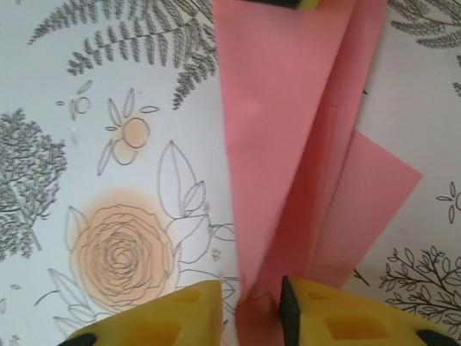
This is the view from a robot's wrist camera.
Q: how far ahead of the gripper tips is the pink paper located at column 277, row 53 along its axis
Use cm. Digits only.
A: 3.8
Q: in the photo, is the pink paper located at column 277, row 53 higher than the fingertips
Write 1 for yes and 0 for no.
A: 1
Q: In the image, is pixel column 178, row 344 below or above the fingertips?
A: below
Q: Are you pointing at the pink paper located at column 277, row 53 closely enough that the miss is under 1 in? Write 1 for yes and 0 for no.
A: 0
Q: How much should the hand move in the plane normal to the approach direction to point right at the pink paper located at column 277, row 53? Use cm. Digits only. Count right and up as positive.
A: [0.7, 5.9]
